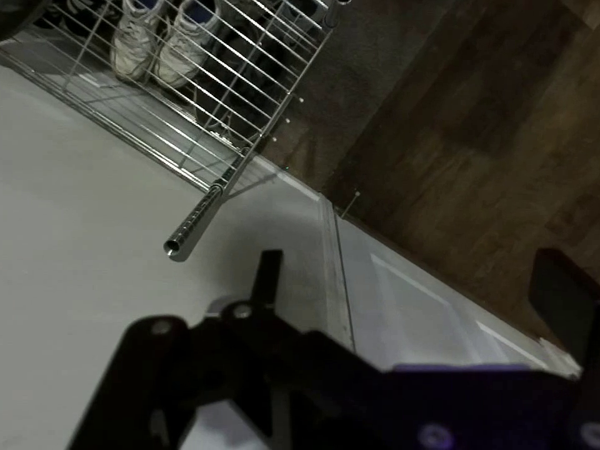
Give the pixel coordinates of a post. x=194, y=218
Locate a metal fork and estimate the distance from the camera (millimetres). I'd need a view that shows the metal fork, and this one doesn't.
